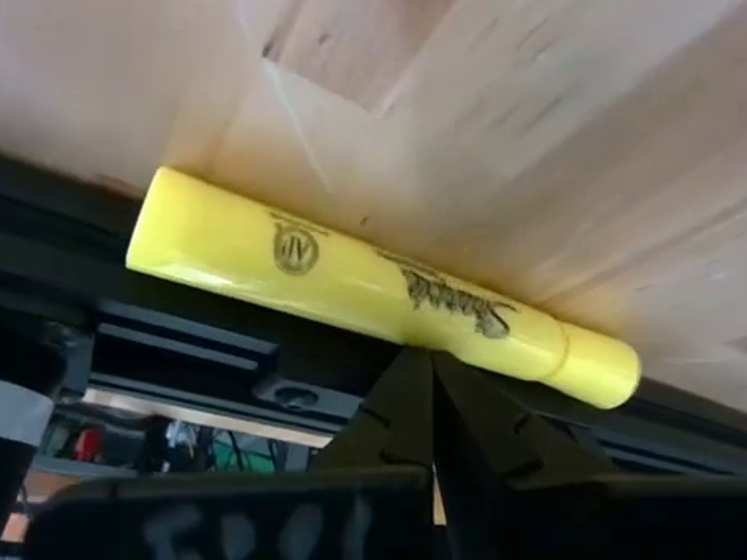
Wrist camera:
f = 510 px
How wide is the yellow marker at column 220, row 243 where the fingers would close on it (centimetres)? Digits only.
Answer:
1.7
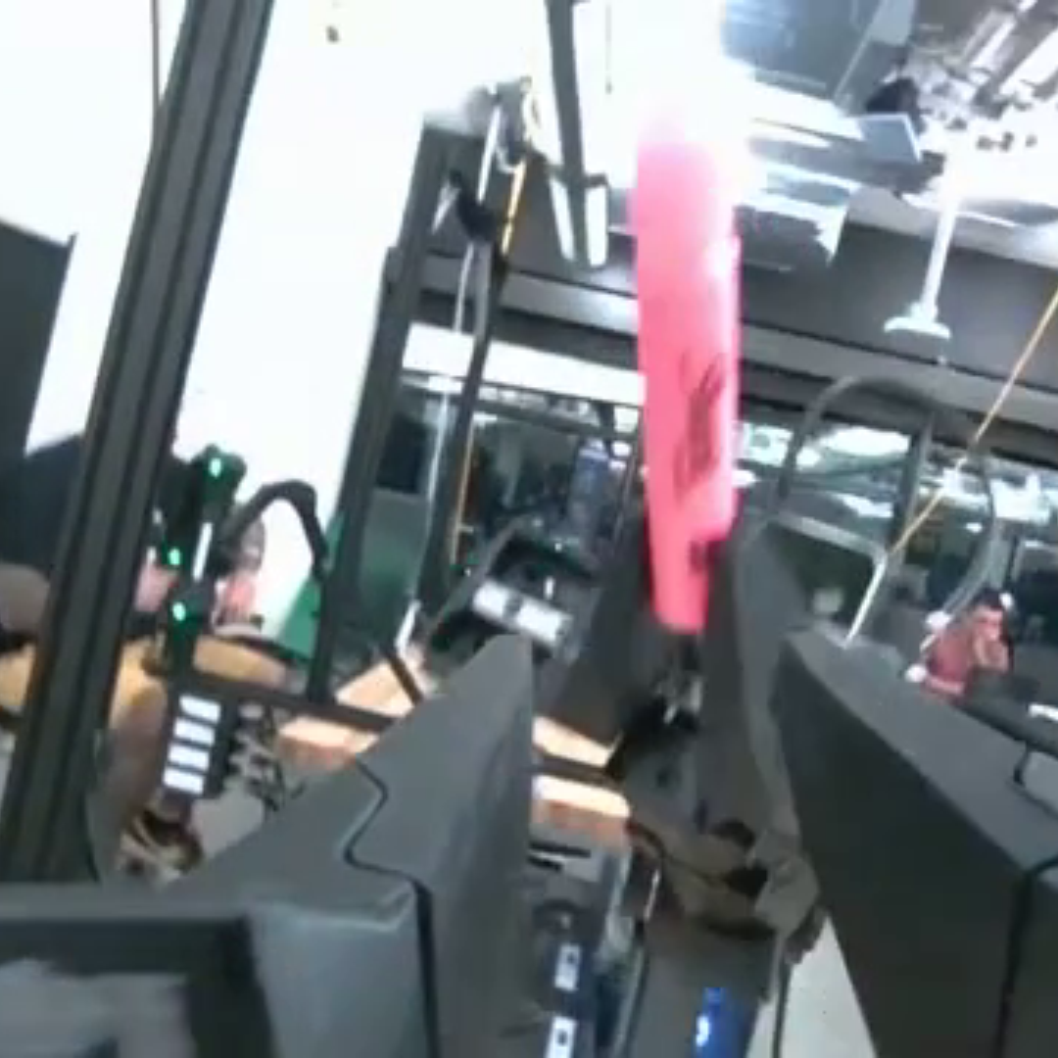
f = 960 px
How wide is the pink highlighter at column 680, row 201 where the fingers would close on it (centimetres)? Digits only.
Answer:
1.7
